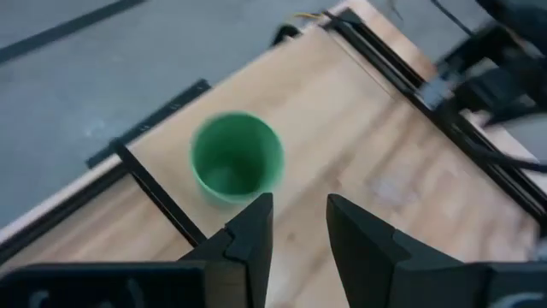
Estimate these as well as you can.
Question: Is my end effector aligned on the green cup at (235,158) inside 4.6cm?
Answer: nope

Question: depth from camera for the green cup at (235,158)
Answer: approx. 34.5cm

